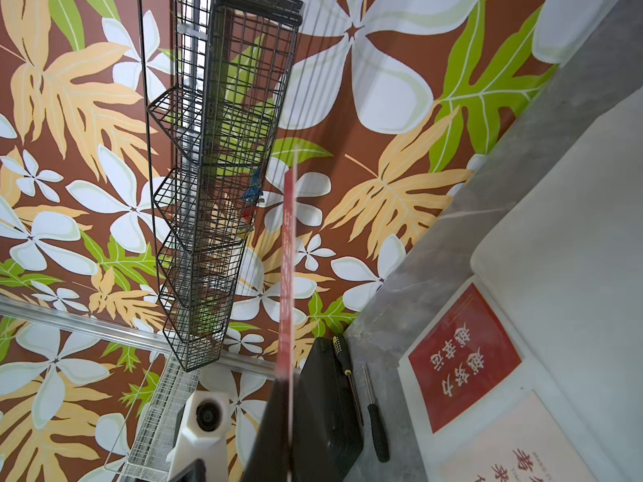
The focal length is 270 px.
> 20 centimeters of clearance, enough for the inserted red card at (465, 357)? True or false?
True.
